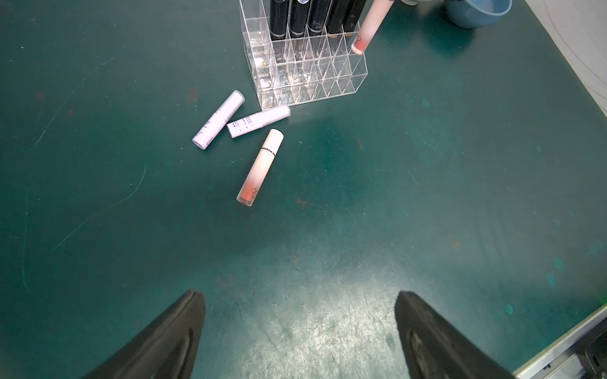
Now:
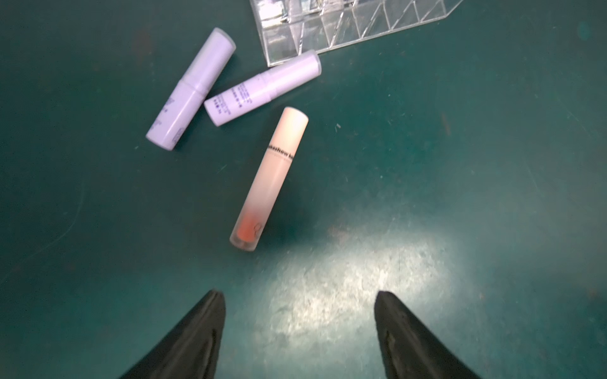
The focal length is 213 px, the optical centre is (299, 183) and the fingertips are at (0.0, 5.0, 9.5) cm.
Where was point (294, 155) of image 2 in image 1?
[276, 154]
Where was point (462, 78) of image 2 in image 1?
[366, 121]
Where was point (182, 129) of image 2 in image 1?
[212, 138]
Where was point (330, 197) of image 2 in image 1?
[296, 180]
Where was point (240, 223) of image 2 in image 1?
[243, 189]
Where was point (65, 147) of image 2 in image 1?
[137, 146]
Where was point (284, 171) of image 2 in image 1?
[270, 161]
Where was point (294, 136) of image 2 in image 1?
[276, 144]
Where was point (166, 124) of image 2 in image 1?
[205, 134]
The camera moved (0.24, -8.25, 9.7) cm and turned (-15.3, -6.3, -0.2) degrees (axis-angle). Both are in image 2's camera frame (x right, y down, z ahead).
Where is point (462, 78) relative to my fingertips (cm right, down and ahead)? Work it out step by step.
Match in image 1: (366, 121)
Lens distortion: small
Without the rotation = (366, 121) rotated by (15.3, 6.3, 0.2) degrees = (404, 48)
Parallax in x = 404 − 462 = -58 px
Pixels from centre = 404 − 299 = 105 px
Depth = (focal length × move right − pixels from centre × move ahead) / parallax = (213 × 0.24 − 105 × 9.7) / (-58) = (51.12 − 1018.5) / (-58) = -967.38 / (-58) = 16.7 cm
Right of the camera ≈ 12.8 cm
Down from the camera ≈ -7.8 cm
From the fingertips = (right, down, depth) − fingertips = (12.8, -7.8, 16.7) − (0.0, 5.0, 9.5) = (12.8, -12.8, 7.2) cm
Would the fingertips close on that exact spot? no
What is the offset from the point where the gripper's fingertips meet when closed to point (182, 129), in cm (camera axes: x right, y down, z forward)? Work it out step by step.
Match in image 1: (212, 138)
Lens distortion: small
Without the rotation = (212, 138) rotated by (15.3, 6.3, 0.2) degrees = (232, 76)
Parallax in y = 76 − 129 = -53 px
Pixels from centre = 76 − 183 = -107 px
Depth = (focal length × move down − pixels from centre × move ahead) / parallax = (213 × (-8.25) − (-107) × 9.7) / (-53) = (-1757.25 − (-1037.9)) / (-53) = -719.35 / (-53) = 13.6 cm
Right of the camera ≈ -7.5 cm
Down from the camera ≈ -3.2 cm
From the fingertips = (right, down, depth) − fingertips = (-7.5, -3.2, 13.6) − (0.0, 5.0, 9.5) = (-7.5, -8.2, 4.1) cm
Would the fingertips close on that exact spot? no
